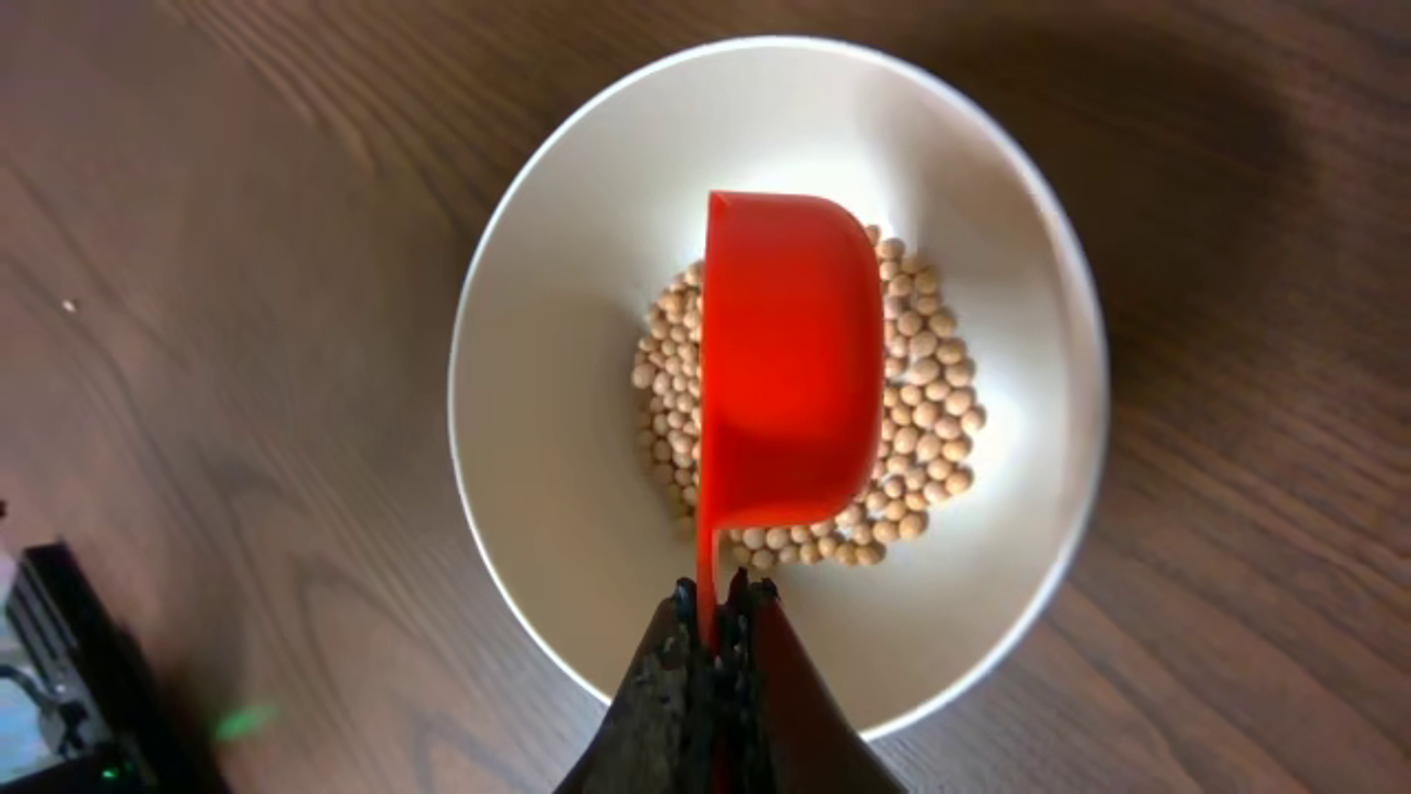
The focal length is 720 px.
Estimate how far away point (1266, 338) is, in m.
0.20
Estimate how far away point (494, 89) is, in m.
0.34
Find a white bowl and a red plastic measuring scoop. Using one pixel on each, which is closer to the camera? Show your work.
White bowl: pixel (757, 113), depth ≈ 18.4 cm
Red plastic measuring scoop: pixel (790, 296), depth ≈ 9.7 cm
Depths: 9.7 < 18.4
Closer to the camera: red plastic measuring scoop
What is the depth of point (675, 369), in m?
0.24
